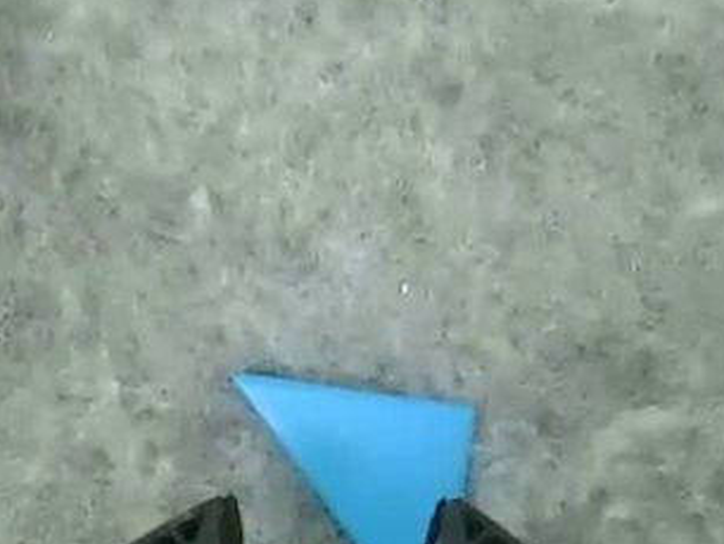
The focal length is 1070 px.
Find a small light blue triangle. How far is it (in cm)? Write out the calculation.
Position in the image: (371, 450)
Edge pixels: (321, 498), (451, 402)
Size in pixels = sqrt((451 - 321)^2 + (498 - 402)^2) = 162 px
Physical size ≈ 2.3 cm
Distance = focal length * physical size / size in pixels = 1070 * 2.3 / 162 = 15.2 cm
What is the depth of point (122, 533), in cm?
15.0
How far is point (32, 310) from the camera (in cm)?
15.1
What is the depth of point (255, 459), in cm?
15.4
